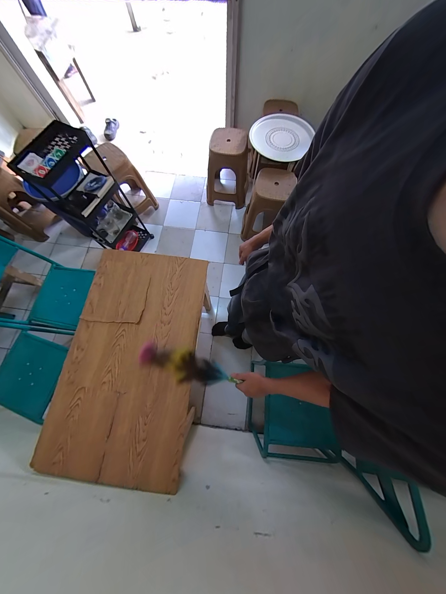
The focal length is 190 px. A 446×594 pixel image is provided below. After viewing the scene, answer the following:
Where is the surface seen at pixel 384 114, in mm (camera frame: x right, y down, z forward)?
(149, -169, 173)

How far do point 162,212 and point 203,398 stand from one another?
163.4 centimetres

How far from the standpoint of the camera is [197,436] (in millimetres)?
1057

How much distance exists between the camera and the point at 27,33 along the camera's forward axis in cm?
147.8

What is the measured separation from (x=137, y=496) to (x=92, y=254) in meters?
1.638

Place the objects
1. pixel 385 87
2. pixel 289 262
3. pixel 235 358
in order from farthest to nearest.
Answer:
pixel 235 358
pixel 289 262
pixel 385 87

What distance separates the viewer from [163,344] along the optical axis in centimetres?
72.5

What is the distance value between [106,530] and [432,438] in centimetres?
72.0

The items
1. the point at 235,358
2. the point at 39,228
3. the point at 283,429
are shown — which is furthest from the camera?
the point at 39,228

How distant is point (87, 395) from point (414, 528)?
42.70 inches

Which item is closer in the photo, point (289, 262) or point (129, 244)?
point (289, 262)

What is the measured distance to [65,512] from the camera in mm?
498

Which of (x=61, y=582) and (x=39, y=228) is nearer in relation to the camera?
(x=61, y=582)

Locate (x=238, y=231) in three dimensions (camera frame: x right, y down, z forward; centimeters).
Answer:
(13.3, -57.7, 165.0)

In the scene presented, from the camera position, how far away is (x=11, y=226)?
1.482 metres

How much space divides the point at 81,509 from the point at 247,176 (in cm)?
215.2

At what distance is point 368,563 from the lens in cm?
45.1

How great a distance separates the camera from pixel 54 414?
0.658 metres

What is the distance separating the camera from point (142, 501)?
55.4 centimetres

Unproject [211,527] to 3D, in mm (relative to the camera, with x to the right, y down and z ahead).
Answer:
(-31, 603, 489)

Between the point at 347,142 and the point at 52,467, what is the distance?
3.554 ft

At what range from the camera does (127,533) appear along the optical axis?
461 mm
